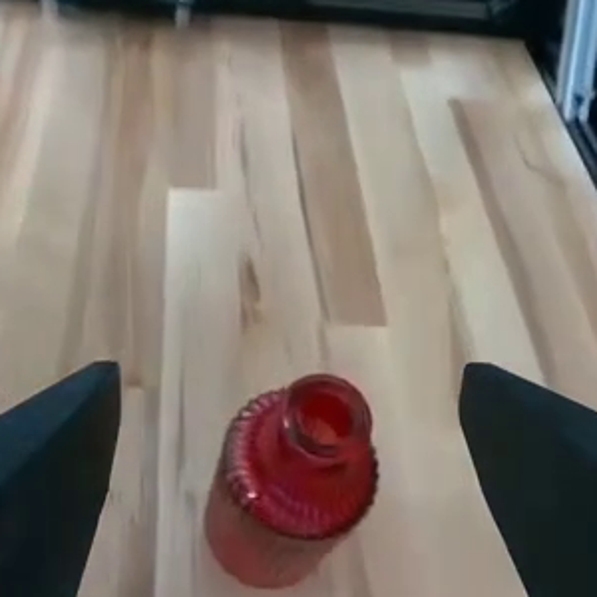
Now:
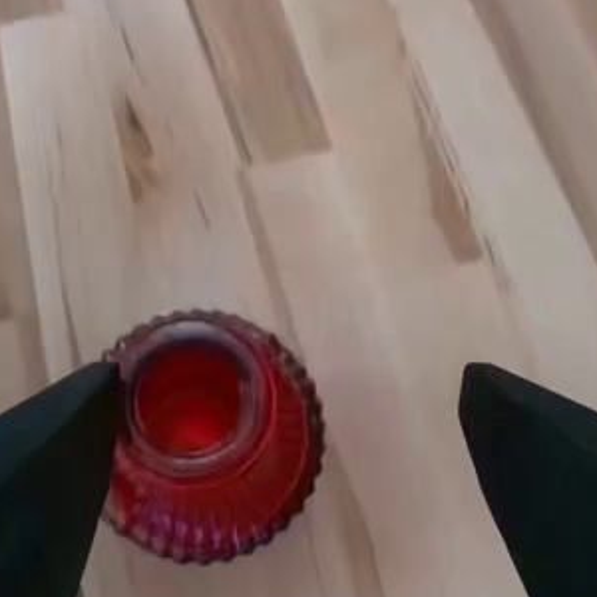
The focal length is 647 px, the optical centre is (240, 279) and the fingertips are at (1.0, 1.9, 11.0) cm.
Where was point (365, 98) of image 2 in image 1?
[415, 297]
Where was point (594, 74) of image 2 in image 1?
[581, 319]
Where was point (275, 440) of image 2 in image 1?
[357, 464]
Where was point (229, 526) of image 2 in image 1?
[318, 508]
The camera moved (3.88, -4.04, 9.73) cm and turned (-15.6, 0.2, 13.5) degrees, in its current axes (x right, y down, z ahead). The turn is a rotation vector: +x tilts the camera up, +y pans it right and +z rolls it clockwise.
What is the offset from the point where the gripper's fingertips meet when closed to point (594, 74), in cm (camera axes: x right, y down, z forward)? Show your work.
In image 1: (581, 319)
Lens distortion: small
Without the rotation = (581, 319) rotated by (15.6, -0.2, -13.5) degrees = (570, 58)
Disparity in x = 570 − 594 = -24 px
Pixels from centre = 570 − 240 = 330 px
Depth = (focal length × move right − pixels from centre × move ahead) ÷ disparity = (647 × 3.88 − 330 × 9.73) ÷ (-24) = (2510.36 − 3210.9) ÷ (-24) = -700.54 ÷ (-24) = 29.2 cm
Right of the camera ≈ 16.1 cm
Down from the camera ≈ -9.4 cm
Offset = (right, down, depth) − fingertips = (16.1, -9.4, 29.2) − (1.0, 1.9, 11.0) = (15.1, -11.3, 18.2) cm
Between the fingers? no
